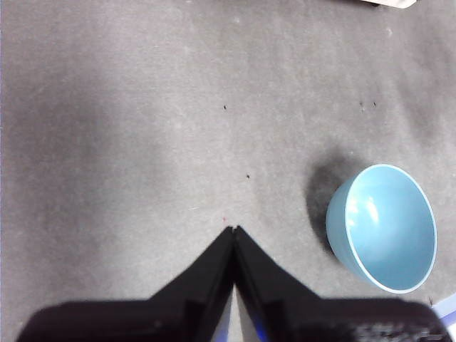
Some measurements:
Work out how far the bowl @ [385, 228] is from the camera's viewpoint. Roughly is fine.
37 centimeters.

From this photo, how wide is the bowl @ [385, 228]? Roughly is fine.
12 centimeters.

